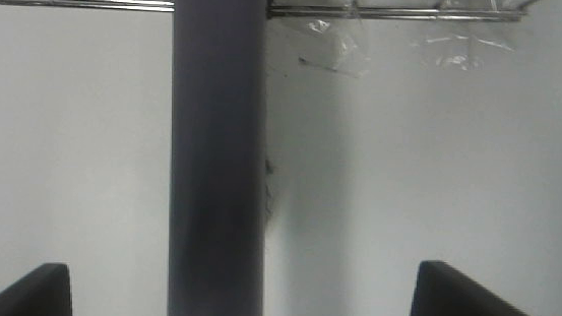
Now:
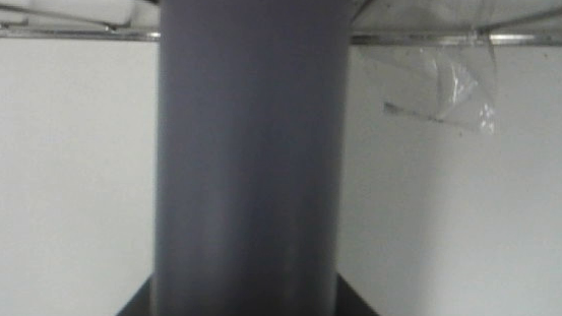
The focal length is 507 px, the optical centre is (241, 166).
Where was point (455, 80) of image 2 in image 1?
[342, 42]
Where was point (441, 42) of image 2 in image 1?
[331, 15]
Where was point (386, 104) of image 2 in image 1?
[299, 58]
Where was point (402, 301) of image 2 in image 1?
[314, 204]
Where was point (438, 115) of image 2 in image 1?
[333, 66]
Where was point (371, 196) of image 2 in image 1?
[290, 125]
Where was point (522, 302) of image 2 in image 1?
[395, 201]
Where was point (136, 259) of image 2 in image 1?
[118, 179]
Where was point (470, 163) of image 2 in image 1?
[354, 99]
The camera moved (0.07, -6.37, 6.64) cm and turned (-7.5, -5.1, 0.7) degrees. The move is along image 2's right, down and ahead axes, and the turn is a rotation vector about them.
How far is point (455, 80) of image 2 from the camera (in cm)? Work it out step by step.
In image 1: (342, 42)
Lens distortion: small
Corrected for the turn = (342, 42) rotated by (7.5, 5.1, -0.7) degrees = (393, -37)
Disparity in y = -37 − 80 = -117 px
Pixels from centre = -37 − 166 = -203 px
Depth = (focal length × move down − pixels from centre × move ahead) ÷ disparity = (507 × (-6.37) − (-203) × 6.64) ÷ (-117) = (-3229.59 − (-1347.92)) ÷ (-117) = -1881.67 ÷ (-117) = 16.1 cm
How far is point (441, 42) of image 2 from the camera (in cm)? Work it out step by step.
In image 1: (331, 15)
Lens distortion: small
Corrected for the turn = (331, 15) rotated by (7.5, 5.1, -0.7) degrees = (382, -66)
Disparity in y = -66 − 42 = -108 px
Pixels from centre = -66 − 166 = -232 px
Depth = (focal length × move down − pixels from centre × move ahead) ÷ disparity = (507 × (-6.37) − (-232) × 6.64) ÷ (-108) = (-3229.59 − (-1540.48)) ÷ (-108) = -1689.11 ÷ (-108) = 15.6 cm
